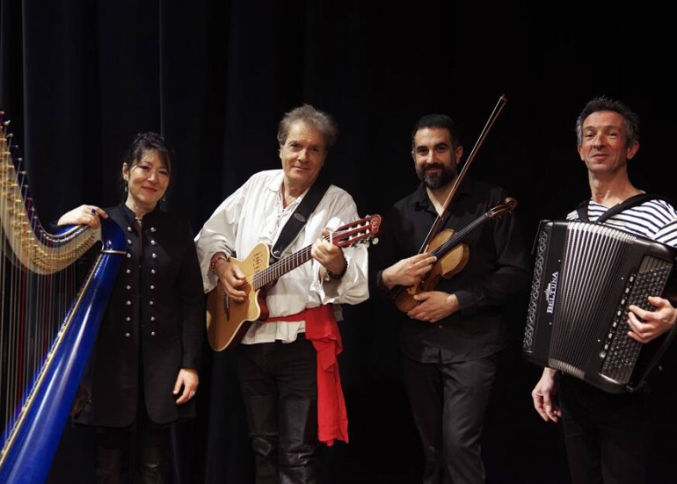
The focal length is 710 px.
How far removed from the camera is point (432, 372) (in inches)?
105

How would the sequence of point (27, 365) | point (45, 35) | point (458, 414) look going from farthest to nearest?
point (45, 35), point (458, 414), point (27, 365)

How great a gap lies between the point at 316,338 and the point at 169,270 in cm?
59

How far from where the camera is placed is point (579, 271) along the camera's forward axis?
218cm

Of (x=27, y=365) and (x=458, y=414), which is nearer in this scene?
(x=27, y=365)

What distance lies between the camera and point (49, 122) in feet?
10.4

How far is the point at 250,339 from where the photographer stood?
2670 millimetres

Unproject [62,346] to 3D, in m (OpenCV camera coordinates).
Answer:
(-0.84, 0.32, 2.15)

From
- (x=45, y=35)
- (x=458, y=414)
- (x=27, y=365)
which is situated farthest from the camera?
(x=45, y=35)

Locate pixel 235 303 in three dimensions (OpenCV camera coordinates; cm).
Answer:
(-40, 24, 274)

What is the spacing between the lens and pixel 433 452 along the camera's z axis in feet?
8.70

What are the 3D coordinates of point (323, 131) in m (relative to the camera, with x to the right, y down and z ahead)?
(-0.06, -0.43, 2.75)

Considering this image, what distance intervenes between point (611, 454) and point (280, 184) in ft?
5.03

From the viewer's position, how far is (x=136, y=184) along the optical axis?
255 cm

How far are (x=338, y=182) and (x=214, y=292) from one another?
85 centimetres

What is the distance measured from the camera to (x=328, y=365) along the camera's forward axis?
2.60 metres

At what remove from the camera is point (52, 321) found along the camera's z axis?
2.24 m

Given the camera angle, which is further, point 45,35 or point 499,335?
point 45,35

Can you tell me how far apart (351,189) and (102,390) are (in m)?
1.49

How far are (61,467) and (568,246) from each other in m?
2.35

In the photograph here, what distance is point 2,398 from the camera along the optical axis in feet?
7.37

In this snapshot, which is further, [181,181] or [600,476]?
[181,181]

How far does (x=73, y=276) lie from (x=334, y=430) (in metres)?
1.06
